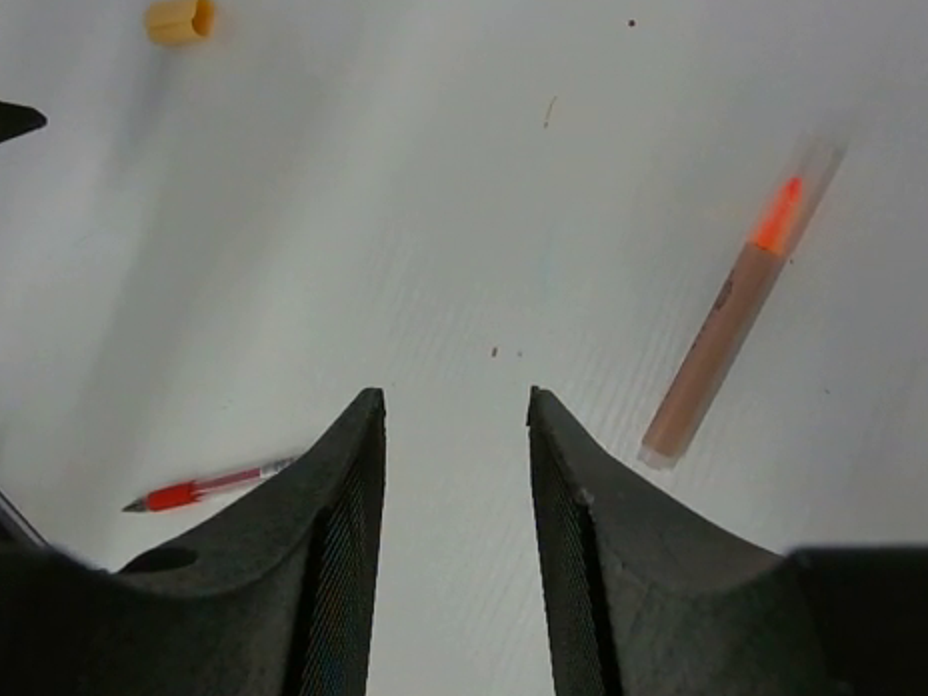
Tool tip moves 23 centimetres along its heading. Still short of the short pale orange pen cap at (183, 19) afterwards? yes
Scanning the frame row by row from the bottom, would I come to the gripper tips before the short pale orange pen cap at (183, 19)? Yes.
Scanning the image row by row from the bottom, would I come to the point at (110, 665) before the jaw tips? Yes.
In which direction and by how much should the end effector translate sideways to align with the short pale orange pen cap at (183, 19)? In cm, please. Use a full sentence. To be in line with the short pale orange pen cap at (183, 19), the fingertips should slide 14.8 centimetres left.
